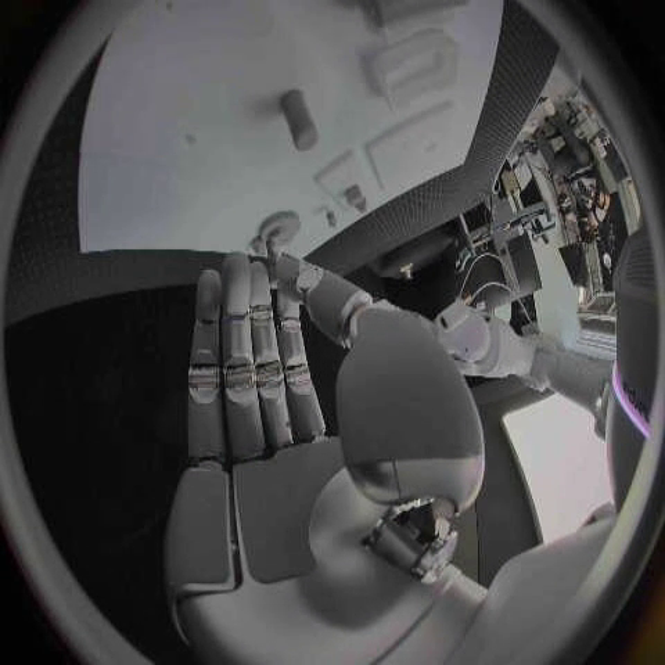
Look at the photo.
point-to-point distance the knob at 277,229–pixel 399,129	18.5 cm.
the knob at 277,229 depth value	24.0 cm.
pixel 254,143 depth value	11.9 cm.
pixel 222,178 distance from lens	13.5 cm.
pixel 460,248 compared to pixel 383,129, nearer	Pixel 383,129.
distance camera to pixel 399,129	15.0 cm.
distance between pixel 380,166 and pixel 222,178	19.4 cm.
pixel 380,166 camera distance	20.8 cm.
